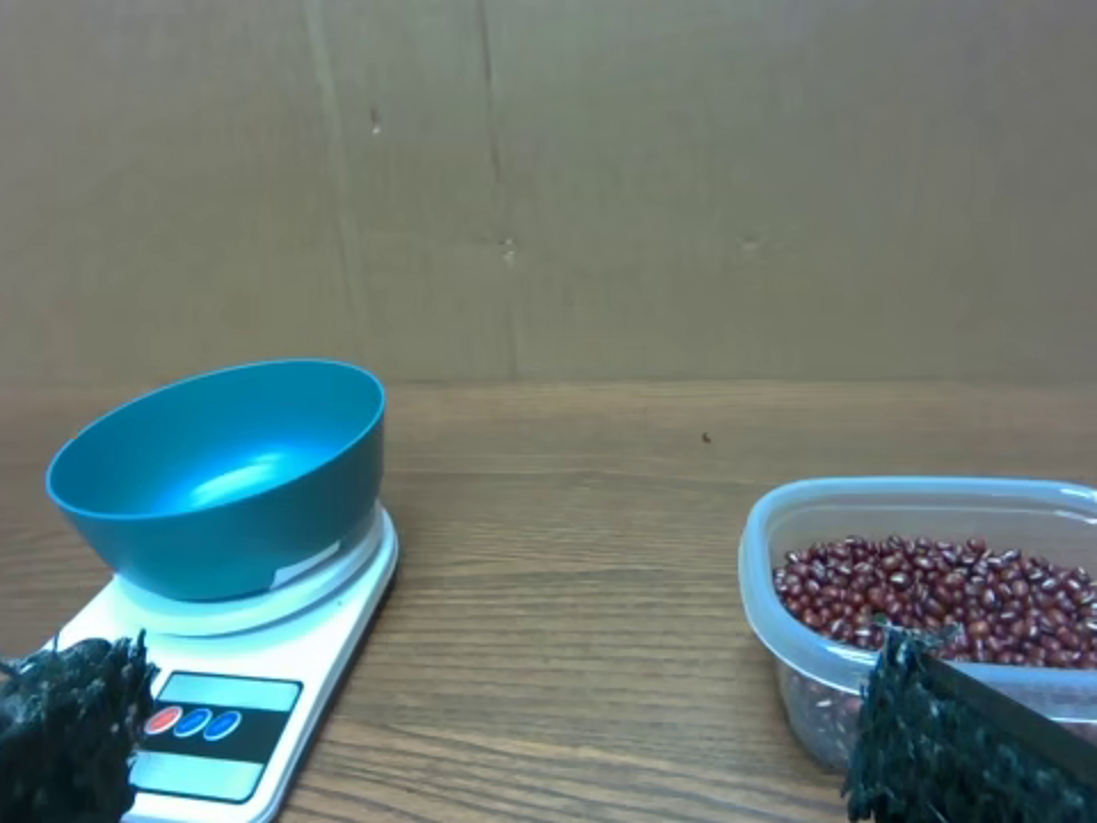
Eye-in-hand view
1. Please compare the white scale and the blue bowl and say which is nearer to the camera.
The white scale is closest.
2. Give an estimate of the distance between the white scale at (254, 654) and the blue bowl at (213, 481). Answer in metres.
roughly 0.137 m
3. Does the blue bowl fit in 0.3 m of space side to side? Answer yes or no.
Yes.
